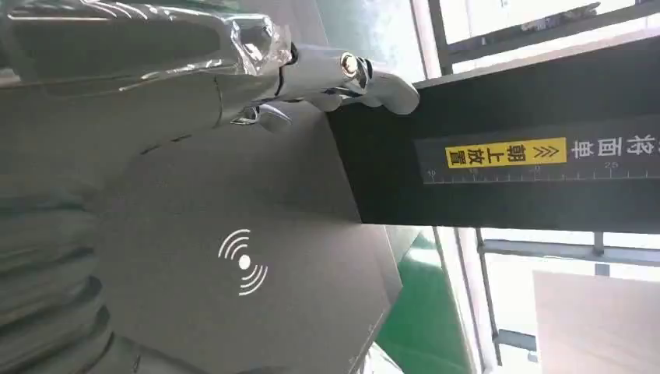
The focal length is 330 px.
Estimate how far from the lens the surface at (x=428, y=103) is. 0.297 m
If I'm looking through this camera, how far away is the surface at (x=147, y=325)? 0.202 m
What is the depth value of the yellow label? 0.279 m
